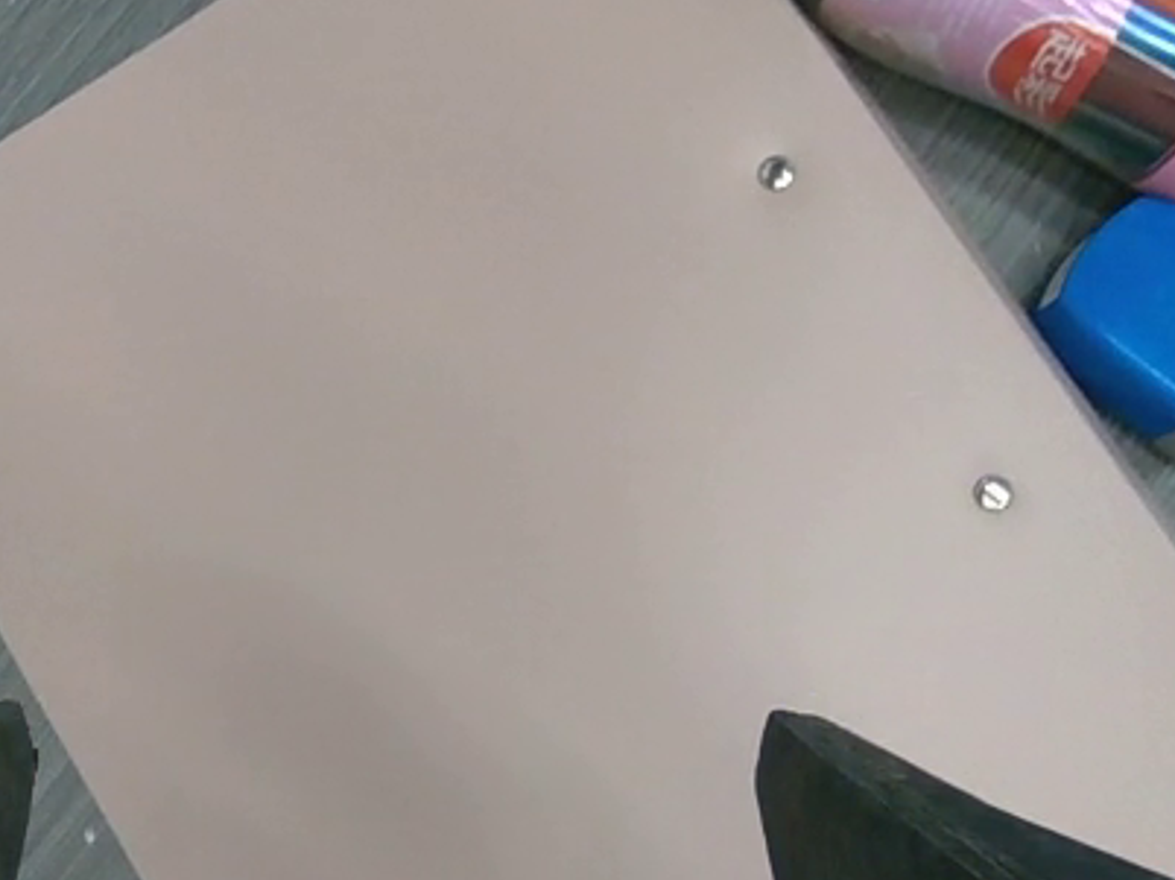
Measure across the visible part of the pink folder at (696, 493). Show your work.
Real size ≈ 23.4 cm
Endpoints: (125, 843), (1005, 305)
Size in pixels = √((1005 - 125)² + (843 - 305)²) = 1031 px
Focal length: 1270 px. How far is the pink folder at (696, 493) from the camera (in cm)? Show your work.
Depth = focal length · real size / size in pixels = 1270 · 23.4 / 1031 = 28.8 cm
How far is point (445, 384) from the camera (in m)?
0.297
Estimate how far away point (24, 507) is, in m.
0.301
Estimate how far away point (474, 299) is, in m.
0.296
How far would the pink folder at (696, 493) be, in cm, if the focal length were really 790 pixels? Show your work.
Depth = focal length · real size / size in pixels = 790 · 23.4 / 1031 = 17.9 cm
